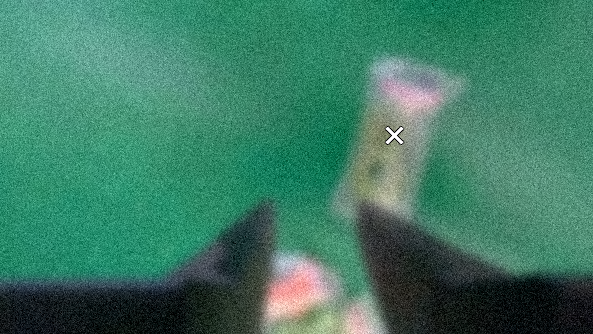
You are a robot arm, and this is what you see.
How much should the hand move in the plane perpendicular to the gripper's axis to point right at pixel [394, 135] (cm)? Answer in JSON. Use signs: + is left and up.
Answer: {"left_cm": -3.4, "up_cm": 2.1}
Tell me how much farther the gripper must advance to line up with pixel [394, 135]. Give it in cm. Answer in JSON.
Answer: {"result_cm": 3.6}
